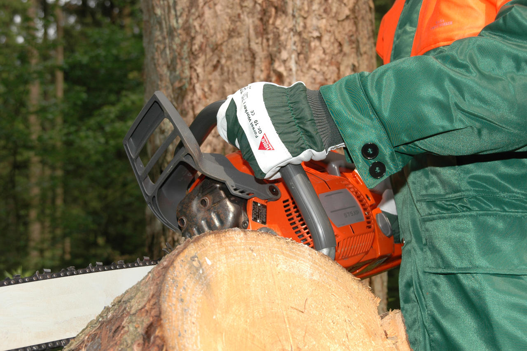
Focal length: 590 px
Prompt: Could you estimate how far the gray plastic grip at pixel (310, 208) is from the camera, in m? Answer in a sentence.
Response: From the viewpoint of this photo, the gray plastic grip at pixel (310, 208) is 0.725 m away.

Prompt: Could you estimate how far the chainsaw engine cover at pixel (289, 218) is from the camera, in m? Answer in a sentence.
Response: From the viewpoint of this photo, the chainsaw engine cover at pixel (289, 218) is 0.787 m away.

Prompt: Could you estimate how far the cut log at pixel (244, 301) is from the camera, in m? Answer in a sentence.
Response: From the viewpoint of this photo, the cut log at pixel (244, 301) is 0.637 m away.

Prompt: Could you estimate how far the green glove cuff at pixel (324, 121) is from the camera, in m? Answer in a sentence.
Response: From the viewpoint of this photo, the green glove cuff at pixel (324, 121) is 0.718 m away.

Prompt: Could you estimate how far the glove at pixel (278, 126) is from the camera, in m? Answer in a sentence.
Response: From the viewpoint of this photo, the glove at pixel (278, 126) is 0.703 m away.

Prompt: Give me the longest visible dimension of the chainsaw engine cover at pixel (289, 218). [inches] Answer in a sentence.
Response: The overall length of the chainsaw engine cover at pixel (289, 218) works out to 11.7 in.

